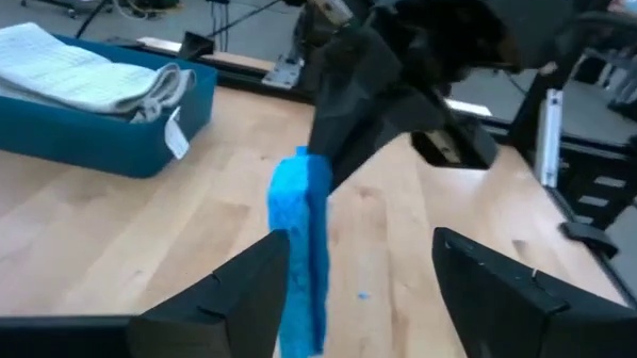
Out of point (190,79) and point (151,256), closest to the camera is point (151,256).
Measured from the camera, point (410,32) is 179 millimeters away.
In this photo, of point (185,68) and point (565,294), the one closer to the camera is point (565,294).
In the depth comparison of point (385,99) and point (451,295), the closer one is point (451,295).
